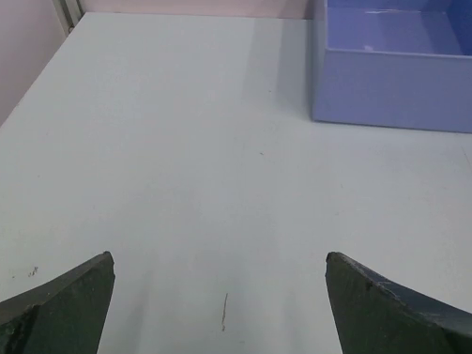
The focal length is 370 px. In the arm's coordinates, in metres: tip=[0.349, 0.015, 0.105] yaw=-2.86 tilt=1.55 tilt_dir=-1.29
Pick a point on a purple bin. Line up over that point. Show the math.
Purple bin: pixel (411, 60)
Where the gripper would land: (226, 345)
Offset right in the image: about 0.147 m
Offset up in the image: about 0.190 m
Image right, in the arm's axes = (cos(yaw), sin(yaw)) = (cos(-2.86), sin(-2.86)) = (-0.961, -0.278)
Image up, in the arm's axes = (-sin(yaw), cos(yaw)) = (0.278, -0.961)
Move = offset right * image right + offset up * image up = 0.147 * (-0.961, -0.278) + 0.190 * (0.278, -0.961) = (-0.088, -0.223) m
Target = tip + move = (0.349, 0.015) + (-0.088, -0.223) = (0.261, -0.208) m
Length of the move = sqrt((-0.088)^2 + (-0.223)^2) = 0.240 m
Lined up before the move (within 0.02 m)? 0.240 >= 0.02, so no
